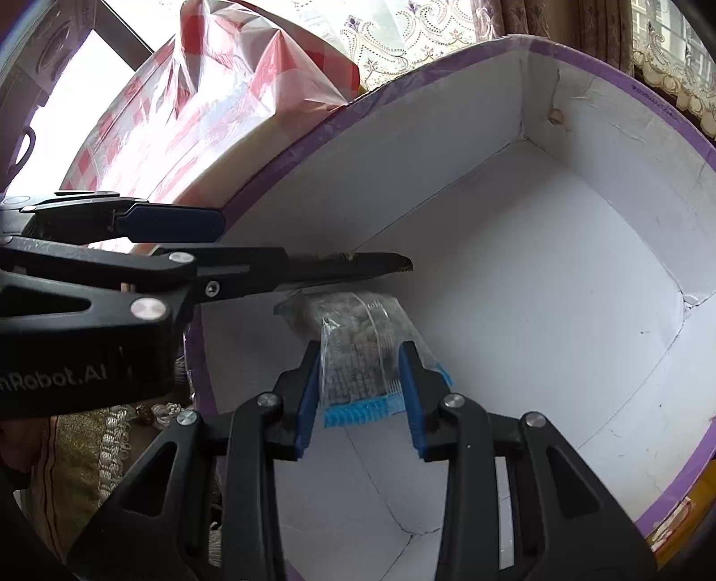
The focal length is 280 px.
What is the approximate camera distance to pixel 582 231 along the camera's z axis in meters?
0.168

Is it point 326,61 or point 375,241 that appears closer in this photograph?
point 375,241

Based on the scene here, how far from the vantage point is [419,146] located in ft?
0.632

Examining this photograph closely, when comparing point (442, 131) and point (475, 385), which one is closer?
point (475, 385)

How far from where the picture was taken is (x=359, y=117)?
0.158 metres

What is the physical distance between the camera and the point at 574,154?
0.524 ft

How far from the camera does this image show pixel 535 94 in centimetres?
15.3

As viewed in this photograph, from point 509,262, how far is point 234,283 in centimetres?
18.2

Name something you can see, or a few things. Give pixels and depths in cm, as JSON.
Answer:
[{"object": "box wall", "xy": [448, 58], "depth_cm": 13.7}]

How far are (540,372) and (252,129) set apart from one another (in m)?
0.231

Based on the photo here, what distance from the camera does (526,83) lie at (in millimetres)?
150

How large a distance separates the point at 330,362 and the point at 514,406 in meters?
0.128

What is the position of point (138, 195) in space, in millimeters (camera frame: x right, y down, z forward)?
(-237, -88, 209)

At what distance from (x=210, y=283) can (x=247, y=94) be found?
0.142 metres

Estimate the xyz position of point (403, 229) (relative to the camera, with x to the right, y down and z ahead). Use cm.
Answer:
(3.5, -4.1, 23.3)

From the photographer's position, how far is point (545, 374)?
0.477ft

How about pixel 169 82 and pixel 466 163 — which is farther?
pixel 169 82

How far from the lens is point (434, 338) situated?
0.185 m
